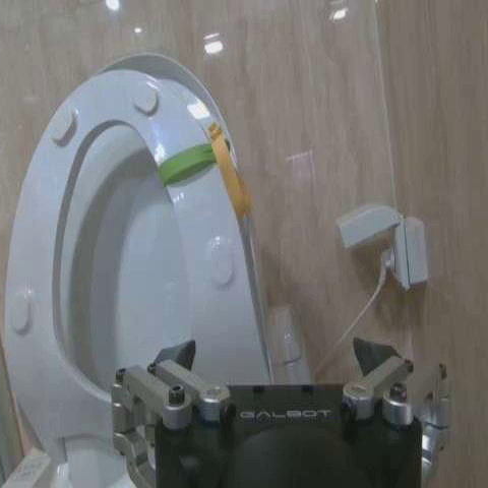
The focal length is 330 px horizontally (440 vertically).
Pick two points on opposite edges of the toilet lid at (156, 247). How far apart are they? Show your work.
True size ≈ 34.5 cm
Edges: (8, 274), (240, 233)
Size in the image = √((240 - 8)² + (274 - 233)²) = 236 px
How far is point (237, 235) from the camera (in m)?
0.439
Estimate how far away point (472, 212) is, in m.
0.469
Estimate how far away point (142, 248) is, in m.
0.555
